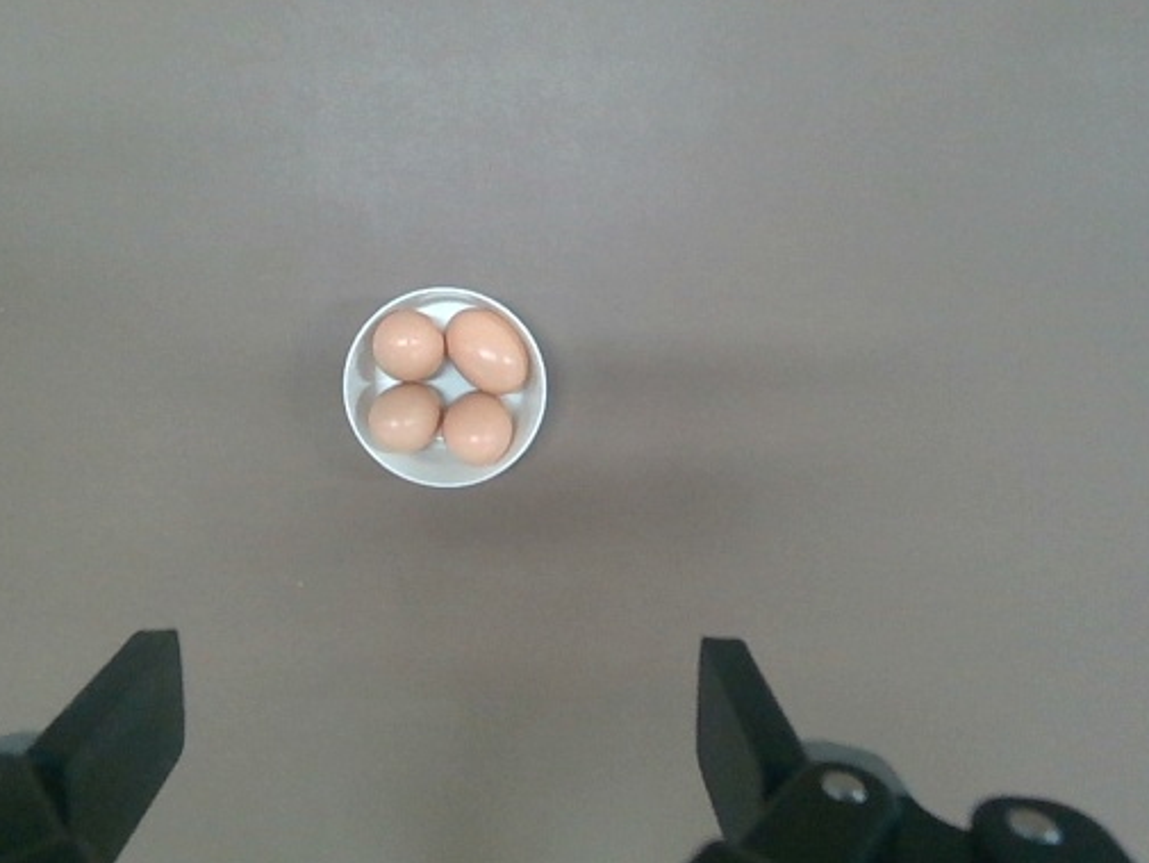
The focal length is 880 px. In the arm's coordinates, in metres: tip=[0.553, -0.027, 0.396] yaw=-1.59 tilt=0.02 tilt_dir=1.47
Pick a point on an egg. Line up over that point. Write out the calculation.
Egg: at (483, 344)
Going straight down, the gripper lands at: (494, 371)
Gap right in the image ≈ -0.006 m
Gap up in the image ≈ 0.016 m
Image right, in the arm's axes = (cos(yaw), sin(yaw)) = (cos(-1.59), sin(-1.59)) = (-0.019, -1.000)
Image up, in the arm's axes = (-sin(yaw), cos(yaw)) = (1.000, -0.019)
Move = gap right × image right + gap up × image up = -0.006 × (-0.019, -1.000) + 0.016 × (1.000, -0.019) = (0.016, 0.006) m
New position = tip + move = (0.553, -0.027) + (0.016, 0.006) = (0.569, -0.021) m
Distance to move = √(0.016² + 0.006²) = 0.017 m
Lined up already (within 0.02 m)? 0.017 < 0.02, so yes
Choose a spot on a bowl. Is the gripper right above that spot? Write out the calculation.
Bowl: at (433, 465)
Going straight down, the gripper lands at: (494, 371)
Gap right in the image ≈ -0.038 m
Gap up in the image ≈ -0.058 m
Image right, in the arm's axes = (cos(yaw), sin(yaw)) = (cos(-1.59), sin(-1.59)) = (-0.019, -1.000)
Image up, in the arm's axes = (-sin(yaw), cos(yaw)) = (1.000, -0.019)
Move = gap right × image right + gap up × image up = -0.038 × (-0.019, -1.000) + (-0.058) × (1.000, -0.019) = (-0.057, 0.039) m
New position = tip + move = (0.553, -0.027) + (-0.057, 0.039) = (0.496, 0.012) m
Distance to move = √((-0.057)² + 0.039²) = 0.069 m
Lined up (within 0.02 m)? 0.069 ≥ 0.02, so no
